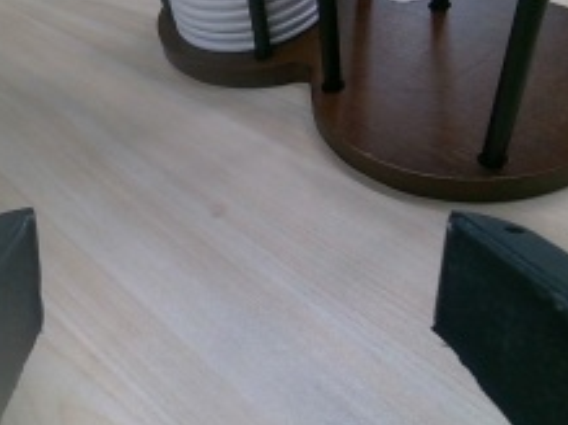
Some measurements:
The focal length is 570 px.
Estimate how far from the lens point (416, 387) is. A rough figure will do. Approximately 15 cm.
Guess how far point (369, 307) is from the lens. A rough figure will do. Approximately 17 cm.
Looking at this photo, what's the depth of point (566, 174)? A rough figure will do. Approximately 18 cm.
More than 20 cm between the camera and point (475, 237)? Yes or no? No.
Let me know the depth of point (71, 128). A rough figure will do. Approximately 24 cm.
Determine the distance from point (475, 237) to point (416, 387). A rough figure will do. Approximately 7 cm.
